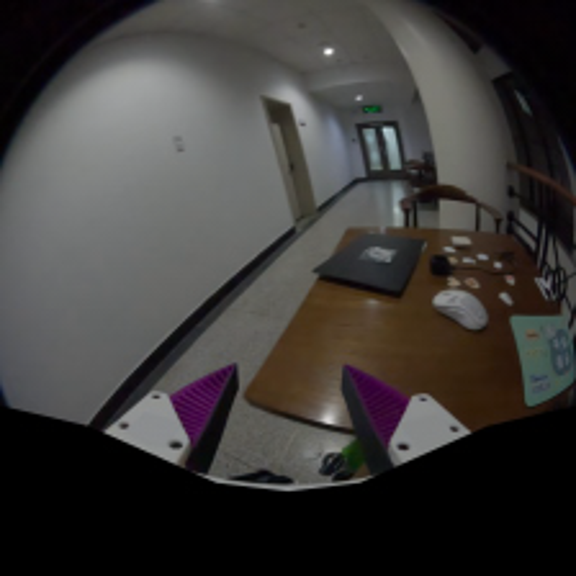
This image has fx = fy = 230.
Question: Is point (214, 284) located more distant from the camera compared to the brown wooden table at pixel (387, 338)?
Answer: Yes

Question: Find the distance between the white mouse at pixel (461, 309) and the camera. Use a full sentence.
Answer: The z-distance from the camera to the white mouse at pixel (461, 309) is 30.7 centimetres.

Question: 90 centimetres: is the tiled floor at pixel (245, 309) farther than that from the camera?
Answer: Yes

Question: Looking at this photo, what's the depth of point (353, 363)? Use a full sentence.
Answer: The scene depth at point (353, 363) is 32.7 centimetres.

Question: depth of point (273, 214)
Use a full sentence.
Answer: From the viewpoint of this photo, point (273, 214) is 284.2 centimetres away.

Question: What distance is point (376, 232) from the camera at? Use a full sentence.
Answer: From where the picture was taken, point (376, 232) is about 74.1 centimetres away.

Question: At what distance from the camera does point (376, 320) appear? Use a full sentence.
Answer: The range from the camera to point (376, 320) is 39.5 centimetres.

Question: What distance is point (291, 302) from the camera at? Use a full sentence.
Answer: The picture puts point (291, 302) at a depth of 192.0 centimetres.

